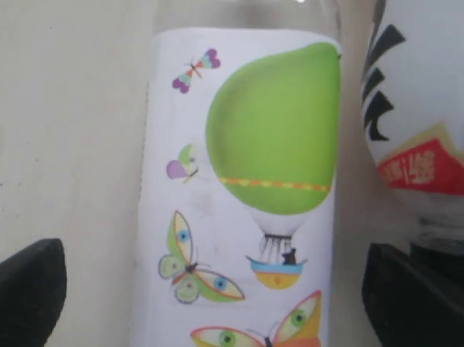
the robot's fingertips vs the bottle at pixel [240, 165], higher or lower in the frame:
lower
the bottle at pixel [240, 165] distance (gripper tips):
37mm
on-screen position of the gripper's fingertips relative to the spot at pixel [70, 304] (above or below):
above
